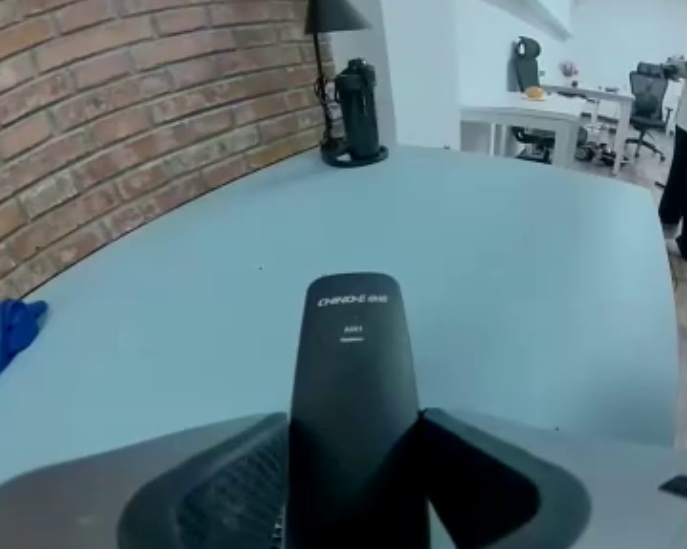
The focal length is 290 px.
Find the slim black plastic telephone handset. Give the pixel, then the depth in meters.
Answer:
(353, 356), 0.114 meters

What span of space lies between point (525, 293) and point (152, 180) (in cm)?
66.8

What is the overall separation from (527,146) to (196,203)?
287.8 centimetres

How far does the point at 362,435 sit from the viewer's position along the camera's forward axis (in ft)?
0.329

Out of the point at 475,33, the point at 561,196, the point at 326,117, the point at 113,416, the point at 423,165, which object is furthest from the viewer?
the point at 475,33

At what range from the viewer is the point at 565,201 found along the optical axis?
373 mm

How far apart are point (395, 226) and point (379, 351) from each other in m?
0.288

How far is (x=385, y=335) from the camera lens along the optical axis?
118mm

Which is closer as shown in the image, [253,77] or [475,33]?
[253,77]

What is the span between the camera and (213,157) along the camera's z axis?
599mm

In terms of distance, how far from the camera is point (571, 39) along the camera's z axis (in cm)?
227.0

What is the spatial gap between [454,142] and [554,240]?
810 millimetres

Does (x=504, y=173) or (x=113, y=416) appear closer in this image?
(x=113, y=416)

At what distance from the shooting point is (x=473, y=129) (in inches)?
60.73

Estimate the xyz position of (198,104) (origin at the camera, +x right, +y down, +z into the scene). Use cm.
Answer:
(-31.5, -36.5, 52.9)

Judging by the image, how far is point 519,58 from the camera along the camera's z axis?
172.5 centimetres

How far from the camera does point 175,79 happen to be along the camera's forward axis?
47.4 cm

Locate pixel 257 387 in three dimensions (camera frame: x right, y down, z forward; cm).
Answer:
(-7.0, 9.2, 22.2)
